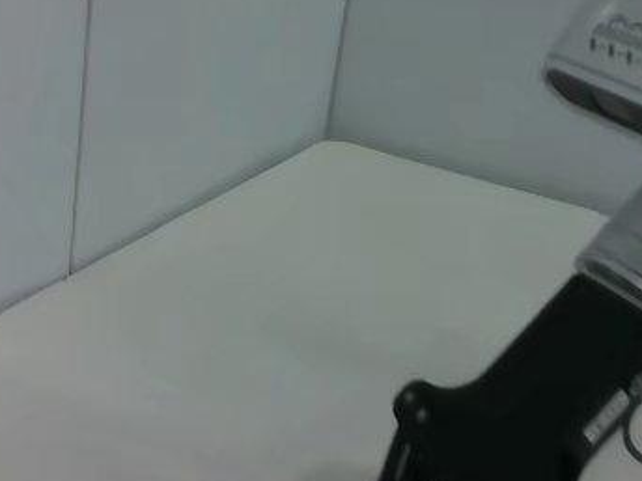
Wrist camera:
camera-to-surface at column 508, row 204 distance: 929 mm.
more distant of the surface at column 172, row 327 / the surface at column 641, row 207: The surface at column 172, row 327.
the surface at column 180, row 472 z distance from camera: 527 mm.
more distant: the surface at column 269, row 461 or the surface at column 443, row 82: The surface at column 443, row 82.
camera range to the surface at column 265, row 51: 849 mm.
